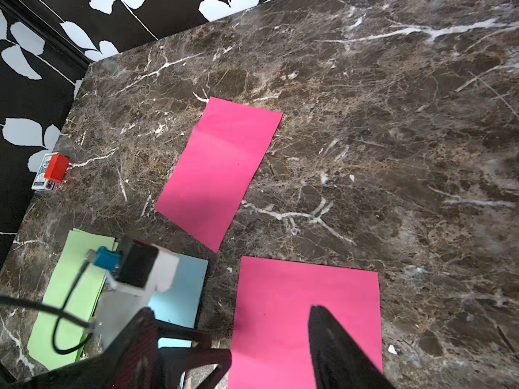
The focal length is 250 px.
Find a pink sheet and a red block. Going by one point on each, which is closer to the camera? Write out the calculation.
Pink sheet: at (199, 200), depth ≈ 37.7 cm
Red block: at (57, 167), depth ≈ 58.4 cm
Comparison: 37.7 < 58.4
Closer: pink sheet
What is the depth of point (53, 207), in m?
0.57
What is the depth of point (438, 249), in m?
0.23
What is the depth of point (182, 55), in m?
0.53
